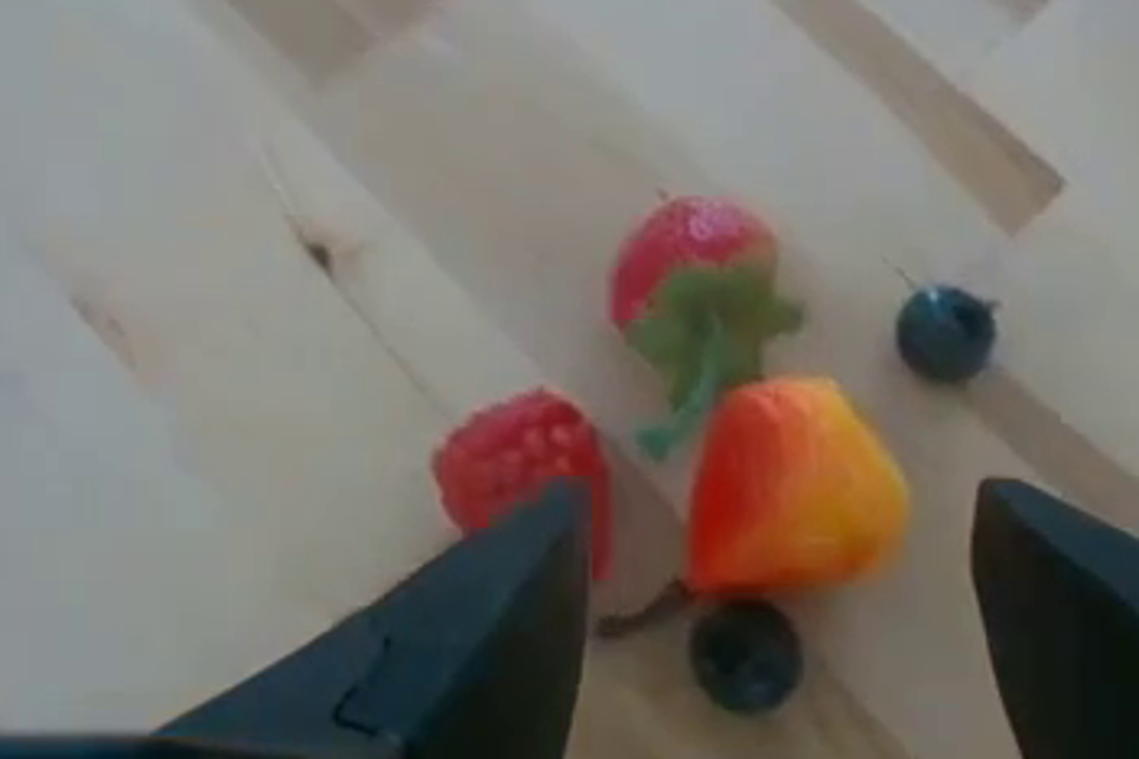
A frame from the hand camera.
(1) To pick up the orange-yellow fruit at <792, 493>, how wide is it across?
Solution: 2.8 centimetres
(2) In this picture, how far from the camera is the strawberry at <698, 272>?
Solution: 14.7 centimetres
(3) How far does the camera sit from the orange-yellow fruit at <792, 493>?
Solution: 13.0 centimetres
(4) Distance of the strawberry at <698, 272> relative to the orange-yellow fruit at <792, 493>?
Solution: 3.5 centimetres
